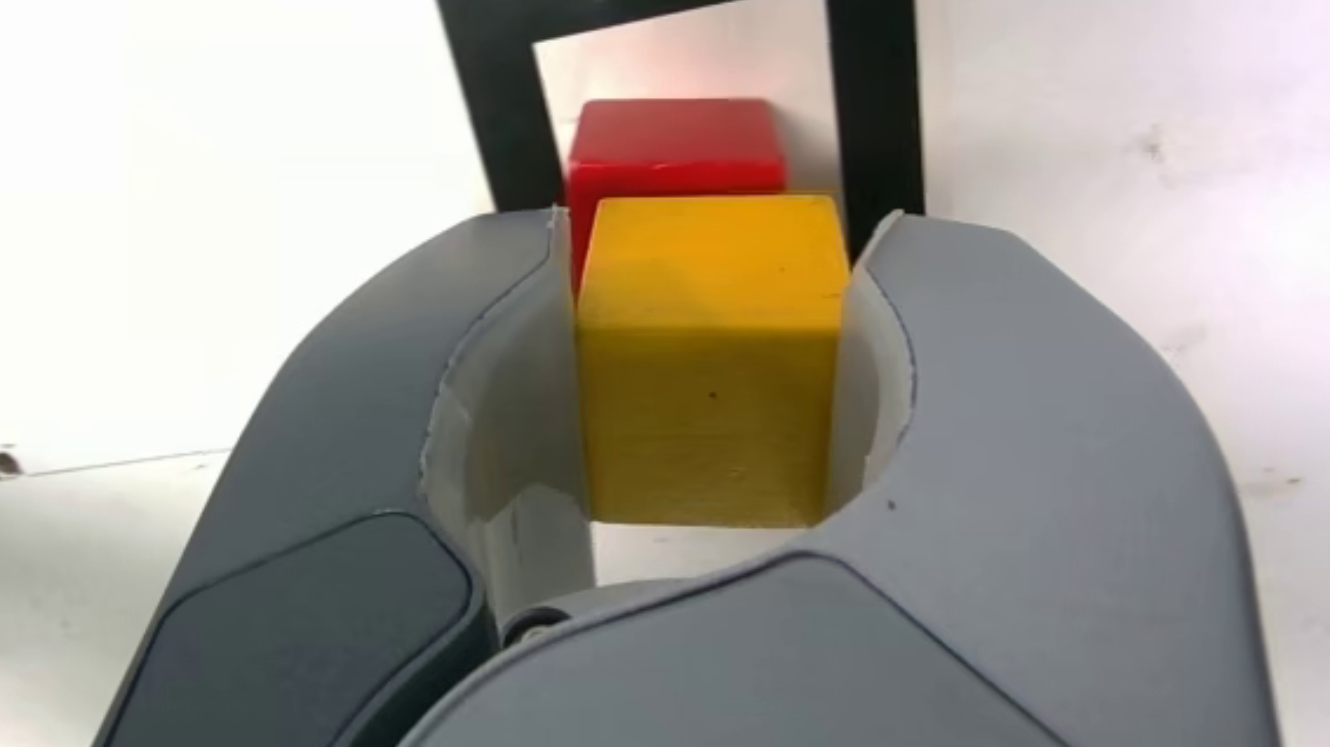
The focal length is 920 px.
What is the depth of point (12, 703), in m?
0.323
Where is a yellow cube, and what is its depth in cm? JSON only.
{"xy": [715, 416], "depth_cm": 12.5}
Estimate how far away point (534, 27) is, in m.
0.196
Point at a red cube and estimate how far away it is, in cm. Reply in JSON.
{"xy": [637, 146], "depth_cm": 17.6}
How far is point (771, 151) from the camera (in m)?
0.171
